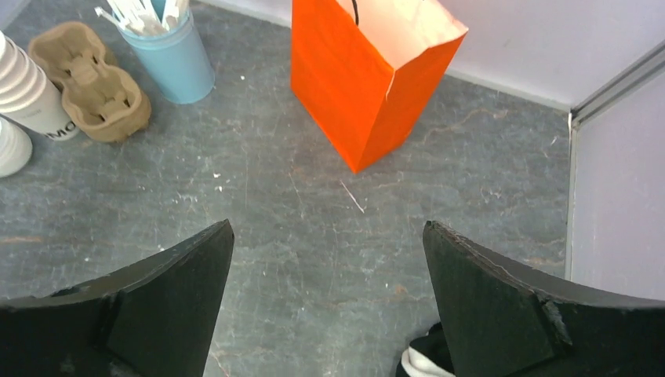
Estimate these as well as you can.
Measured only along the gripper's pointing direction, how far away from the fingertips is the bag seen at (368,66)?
26.0 cm

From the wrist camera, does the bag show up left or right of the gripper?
right

